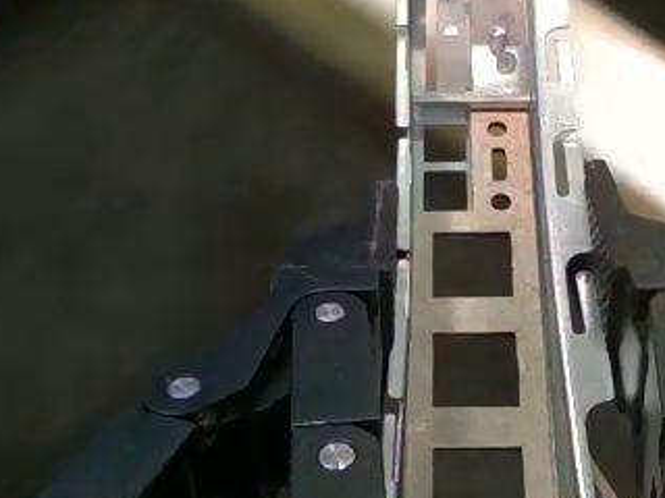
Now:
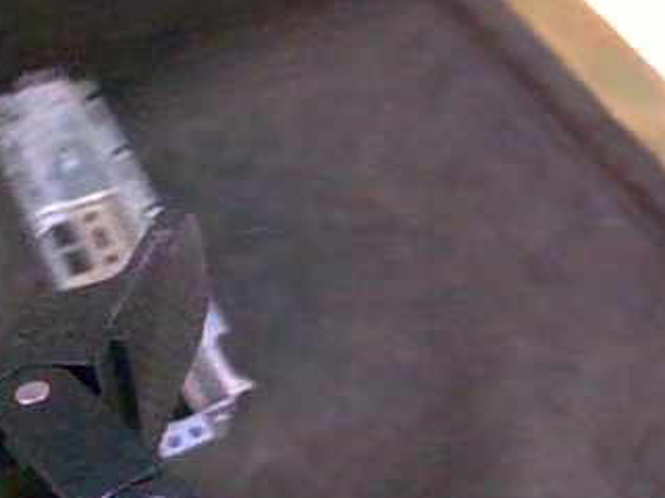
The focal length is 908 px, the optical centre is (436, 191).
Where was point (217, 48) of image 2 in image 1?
out of view
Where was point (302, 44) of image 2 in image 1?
[37, 52]
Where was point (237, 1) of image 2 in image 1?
out of view
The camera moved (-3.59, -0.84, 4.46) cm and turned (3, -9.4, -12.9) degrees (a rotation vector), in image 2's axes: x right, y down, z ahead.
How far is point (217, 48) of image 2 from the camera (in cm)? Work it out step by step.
In image 1: out of view, so can't triangulate
Depth by eye ≈ 34.6 cm
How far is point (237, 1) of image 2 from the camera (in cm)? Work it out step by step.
In image 1: out of view, so can't triangulate
Depth by eye ≈ 36.3 cm
